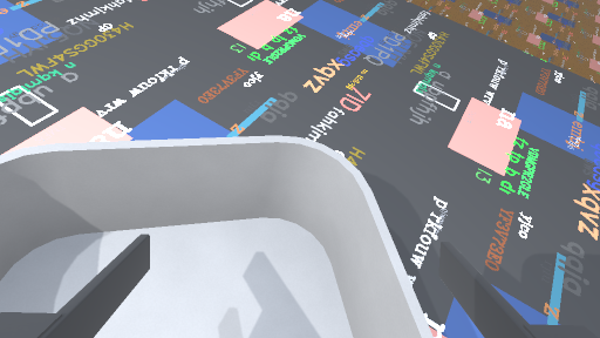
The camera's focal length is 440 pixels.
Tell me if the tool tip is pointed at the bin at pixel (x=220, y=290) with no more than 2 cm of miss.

No.

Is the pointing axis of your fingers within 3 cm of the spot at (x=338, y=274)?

No.

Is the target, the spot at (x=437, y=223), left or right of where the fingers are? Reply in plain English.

The lateral correction needed for the spot at (x=437, y=223) is to the right.

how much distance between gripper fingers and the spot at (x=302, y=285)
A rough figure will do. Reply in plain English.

The straight-line distance between the gripper tips and the spot at (x=302, y=285) is 7 cm.

